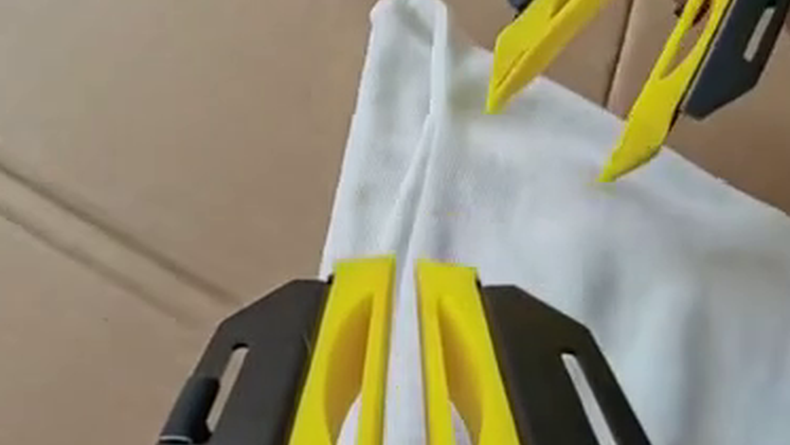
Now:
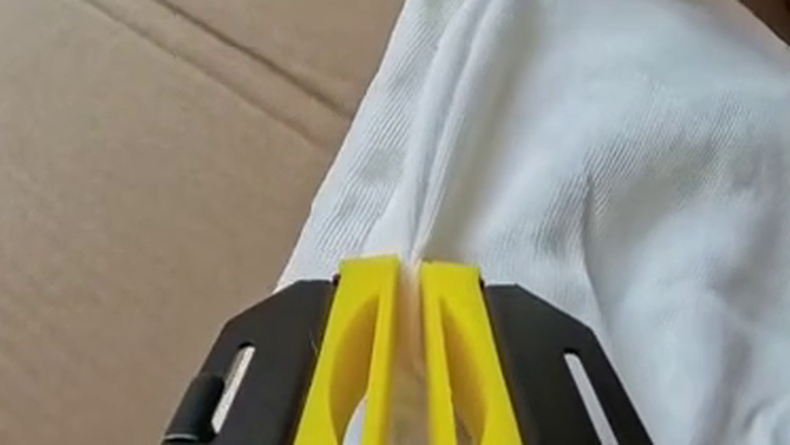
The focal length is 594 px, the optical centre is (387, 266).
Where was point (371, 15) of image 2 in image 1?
[294, 222]
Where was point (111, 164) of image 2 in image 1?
[59, 402]
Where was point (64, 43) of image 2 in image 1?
out of view
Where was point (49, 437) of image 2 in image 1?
out of view
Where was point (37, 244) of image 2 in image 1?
out of view
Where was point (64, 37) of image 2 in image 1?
out of view
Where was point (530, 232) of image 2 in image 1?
out of view
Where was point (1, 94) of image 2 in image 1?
out of view
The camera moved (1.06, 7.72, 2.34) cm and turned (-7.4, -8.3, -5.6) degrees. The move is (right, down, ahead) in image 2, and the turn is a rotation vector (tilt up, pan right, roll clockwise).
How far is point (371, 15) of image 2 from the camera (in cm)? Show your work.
Same point in image 1: (294, 222)
Lens distortion: too large to triangulate
Depth ~ 35.9 cm
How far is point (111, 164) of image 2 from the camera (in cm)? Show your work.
Same point in image 1: (59, 402)
Lens distortion: too large to triangulate
Depth ~ 31.1 cm
